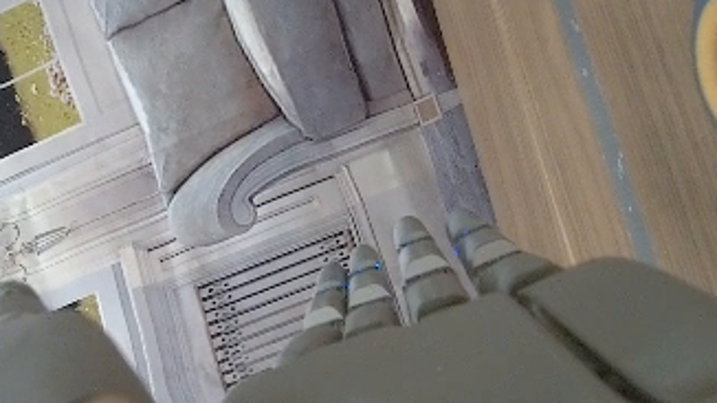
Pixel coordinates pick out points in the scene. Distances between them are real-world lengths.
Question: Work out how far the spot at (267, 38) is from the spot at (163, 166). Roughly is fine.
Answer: 188 mm

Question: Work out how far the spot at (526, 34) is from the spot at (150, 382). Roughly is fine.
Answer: 494 mm

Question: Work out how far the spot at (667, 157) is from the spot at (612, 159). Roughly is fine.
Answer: 48 mm

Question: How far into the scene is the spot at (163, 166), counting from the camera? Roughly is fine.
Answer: 568 mm

